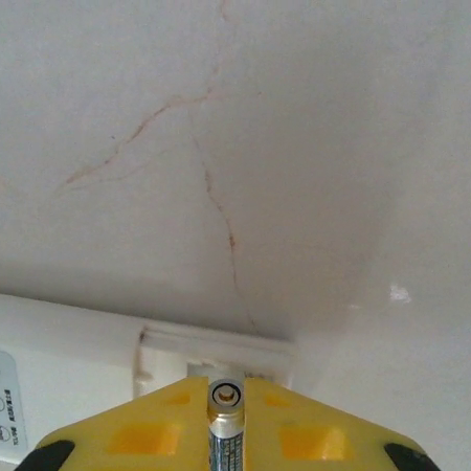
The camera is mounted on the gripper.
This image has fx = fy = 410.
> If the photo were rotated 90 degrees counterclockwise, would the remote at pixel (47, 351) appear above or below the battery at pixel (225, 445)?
below
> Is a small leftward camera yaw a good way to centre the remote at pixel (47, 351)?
yes
